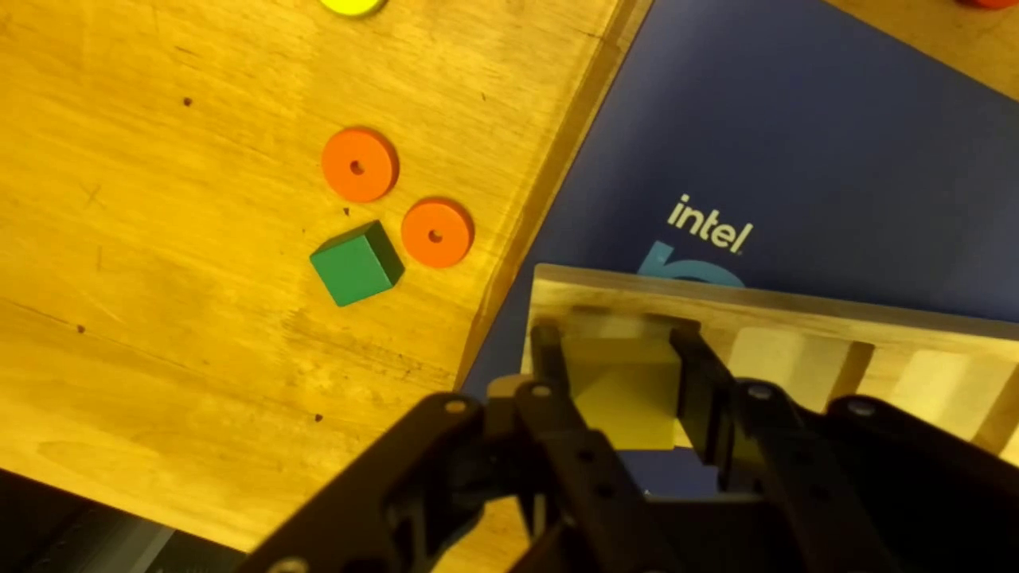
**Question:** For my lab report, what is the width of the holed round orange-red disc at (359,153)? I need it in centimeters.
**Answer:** about 3.8 centimeters

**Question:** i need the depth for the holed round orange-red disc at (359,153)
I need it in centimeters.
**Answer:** about 28.5 centimeters

